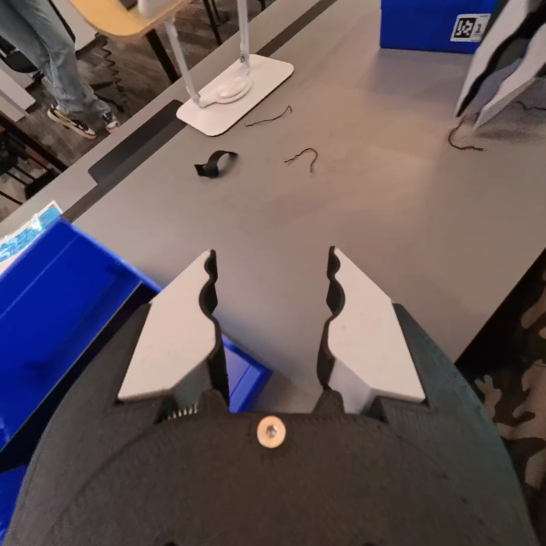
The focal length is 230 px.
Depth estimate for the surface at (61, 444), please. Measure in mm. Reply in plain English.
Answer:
Measured from the camera, the surface at (61, 444) is 51 mm away.
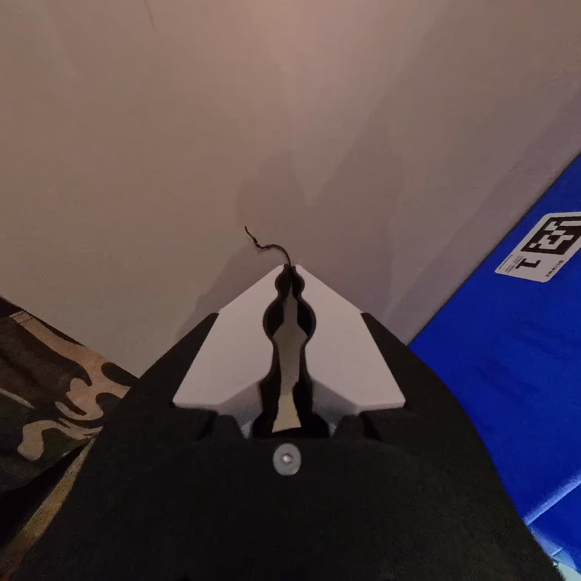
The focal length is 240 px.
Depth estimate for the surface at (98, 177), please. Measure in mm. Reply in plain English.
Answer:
Measured from the camera, the surface at (98, 177) is 133 mm away.
